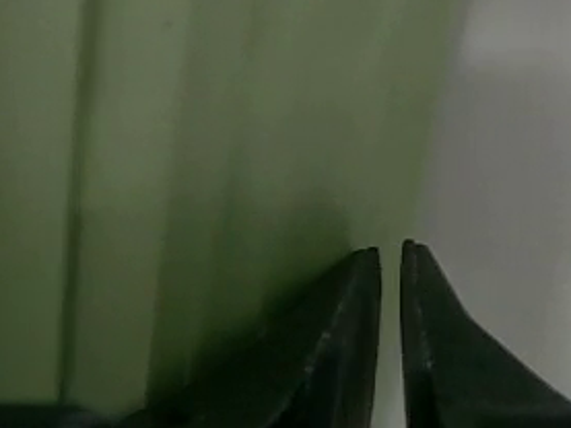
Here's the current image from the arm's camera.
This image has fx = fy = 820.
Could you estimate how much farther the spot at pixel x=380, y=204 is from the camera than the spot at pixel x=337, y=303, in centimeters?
5.5
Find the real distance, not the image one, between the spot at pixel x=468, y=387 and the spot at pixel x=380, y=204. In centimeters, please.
8.7
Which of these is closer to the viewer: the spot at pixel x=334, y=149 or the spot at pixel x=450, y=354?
spot at pixel x=450, y=354
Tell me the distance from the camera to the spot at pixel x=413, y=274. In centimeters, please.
12.3
